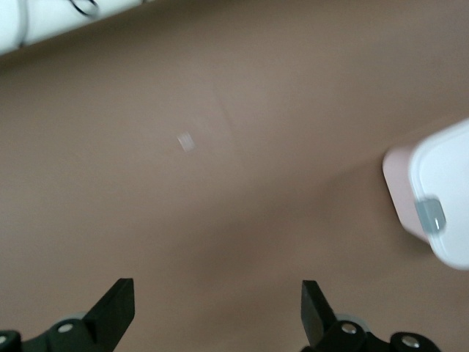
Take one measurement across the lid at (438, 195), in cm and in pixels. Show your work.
True span: about 21.1 cm
Endpoints: (438, 132), (438, 257)
Span in the image = 257 - 132 = 125 px
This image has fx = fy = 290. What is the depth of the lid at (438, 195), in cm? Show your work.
Depth = focal length * true span / span in the image = 290 * 21.1 / 125 = 49.0 cm
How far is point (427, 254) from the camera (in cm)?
62.5
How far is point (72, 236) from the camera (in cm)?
57.8
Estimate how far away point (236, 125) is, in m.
0.57
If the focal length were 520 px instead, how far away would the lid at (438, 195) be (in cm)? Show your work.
Depth = focal length * true span / span in the image = 520 * 21.1 / 125 = 87.8 cm
